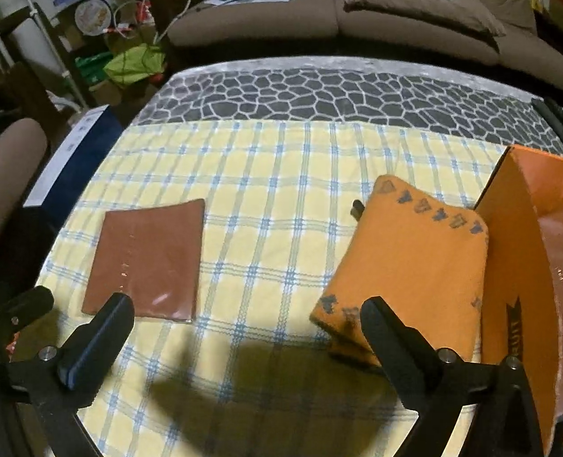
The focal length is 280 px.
<question>Could you check if the orange cloth pouch at [406, 268] is closer to the camera than 20 inches?</question>
<answer>yep</answer>
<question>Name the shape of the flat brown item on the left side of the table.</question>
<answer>Roughly square</answer>
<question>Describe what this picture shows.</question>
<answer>A robot gripper's dark fingers reach over a table with a checked cloth, on which lie a flat brown square item and a folded orange cloth, with an orange box at the right and a sofa behind.</answer>
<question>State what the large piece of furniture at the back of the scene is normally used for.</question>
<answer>It is normally used for sitting or lounging on.</answer>
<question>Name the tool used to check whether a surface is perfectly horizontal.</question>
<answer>A spirit level</answer>
